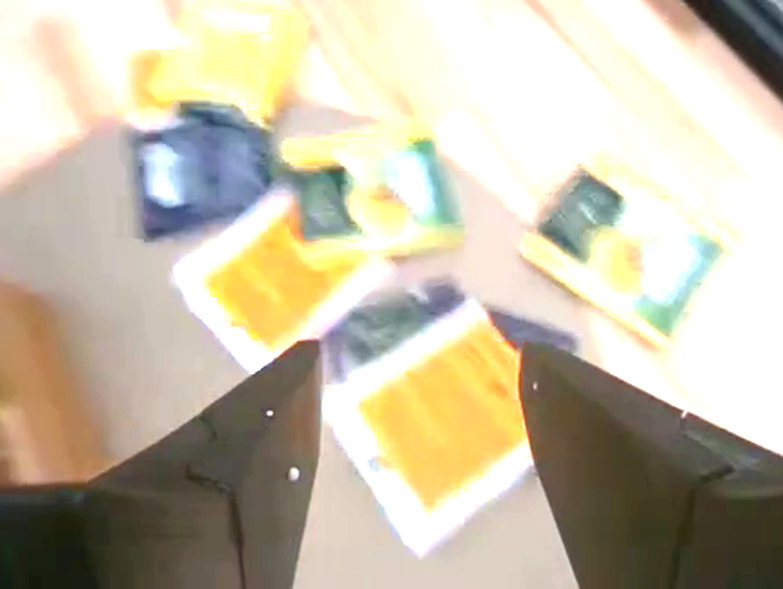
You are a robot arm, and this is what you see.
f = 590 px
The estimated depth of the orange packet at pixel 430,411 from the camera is 239 mm.
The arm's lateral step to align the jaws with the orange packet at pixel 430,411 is 13 mm right.
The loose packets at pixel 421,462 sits 230 mm from the camera.
